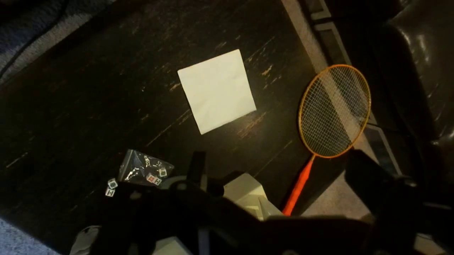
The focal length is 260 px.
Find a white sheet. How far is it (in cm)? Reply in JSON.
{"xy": [217, 91], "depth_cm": 66.2}
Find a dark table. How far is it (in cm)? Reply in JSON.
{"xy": [117, 106], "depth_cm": 58.0}
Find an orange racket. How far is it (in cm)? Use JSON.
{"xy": [331, 113], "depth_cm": 80.1}
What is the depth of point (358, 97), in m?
0.889
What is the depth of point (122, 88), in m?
0.578
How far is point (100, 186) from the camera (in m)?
0.591
